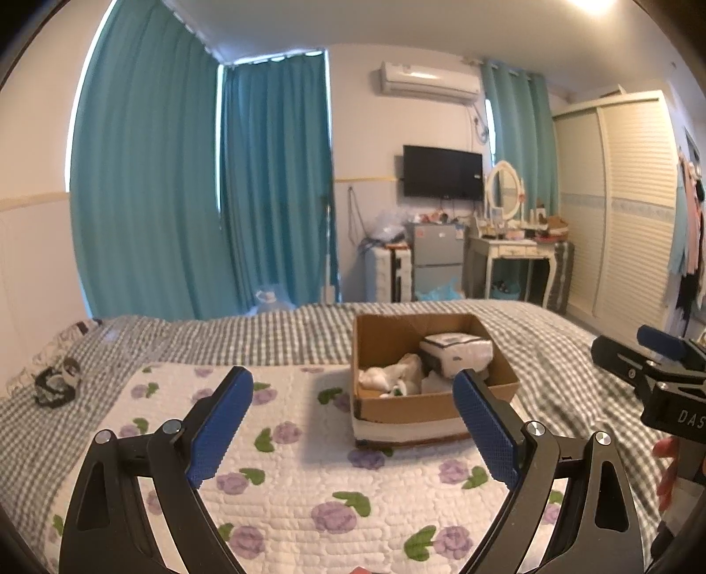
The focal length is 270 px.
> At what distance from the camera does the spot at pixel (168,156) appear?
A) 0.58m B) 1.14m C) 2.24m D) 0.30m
B) 1.14m
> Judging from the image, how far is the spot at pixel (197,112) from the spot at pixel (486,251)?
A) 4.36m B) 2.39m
B) 2.39m
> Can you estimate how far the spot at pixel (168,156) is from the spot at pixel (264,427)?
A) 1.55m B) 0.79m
A) 1.55m
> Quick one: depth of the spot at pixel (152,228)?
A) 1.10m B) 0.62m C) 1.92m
A) 1.10m
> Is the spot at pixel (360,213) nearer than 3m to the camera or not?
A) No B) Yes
B) Yes
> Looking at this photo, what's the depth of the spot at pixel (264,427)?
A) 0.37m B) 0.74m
A) 0.37m
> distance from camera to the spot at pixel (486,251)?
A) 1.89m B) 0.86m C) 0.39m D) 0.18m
A) 1.89m
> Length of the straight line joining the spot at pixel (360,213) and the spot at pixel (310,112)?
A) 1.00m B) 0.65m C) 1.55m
A) 1.00m
